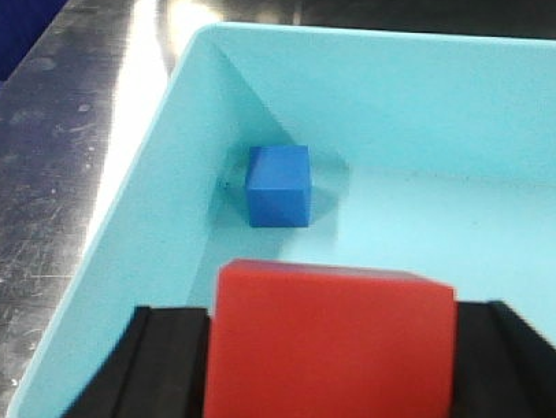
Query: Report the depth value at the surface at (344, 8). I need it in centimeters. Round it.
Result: 54
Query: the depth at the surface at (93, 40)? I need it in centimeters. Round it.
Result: 54
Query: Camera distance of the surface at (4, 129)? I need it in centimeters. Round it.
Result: 48
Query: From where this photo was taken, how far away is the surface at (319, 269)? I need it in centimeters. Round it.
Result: 10
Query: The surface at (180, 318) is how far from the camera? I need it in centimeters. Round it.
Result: 10
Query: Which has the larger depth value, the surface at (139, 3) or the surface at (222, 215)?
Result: surface at (139, 3)
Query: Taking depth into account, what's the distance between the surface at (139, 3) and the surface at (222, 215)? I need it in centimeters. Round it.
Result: 25
